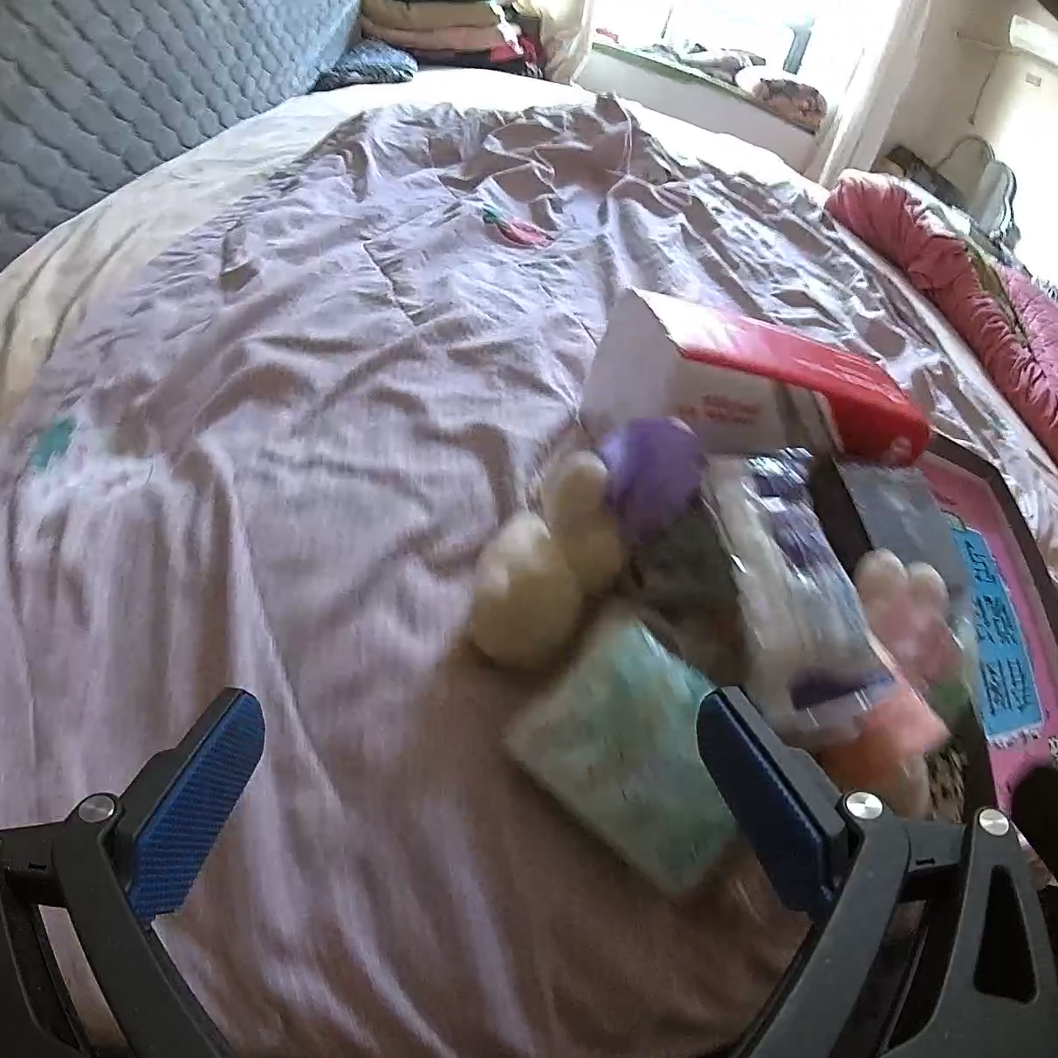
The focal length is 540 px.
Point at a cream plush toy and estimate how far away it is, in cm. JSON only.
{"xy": [535, 577], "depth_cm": 15.7}
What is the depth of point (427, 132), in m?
0.470
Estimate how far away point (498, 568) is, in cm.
15.5
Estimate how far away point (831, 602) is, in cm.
14.1
